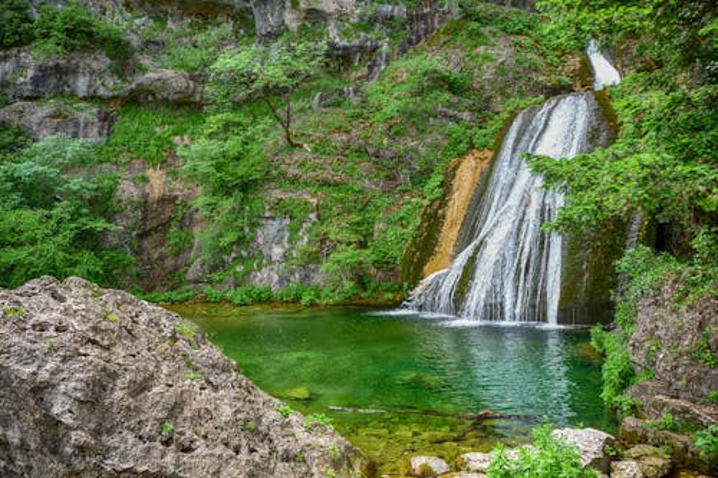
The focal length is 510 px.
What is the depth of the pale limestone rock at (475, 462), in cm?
519.9
